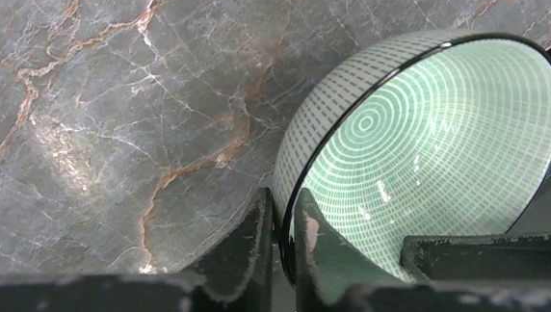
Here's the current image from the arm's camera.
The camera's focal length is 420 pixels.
how far behind the spot at pixel [405, 15], depth-wise, is the spot at pixel [539, 197], in meters?
Answer: 0.040 m
Estimate depth: the spot at pixel [134, 125]. Report lengths in meters.
Answer: 0.175 m
Verify: the spot at pixel [462, 88] has smaller depth from the camera than the spot at pixel [228, 82]. True or false?
Answer: True
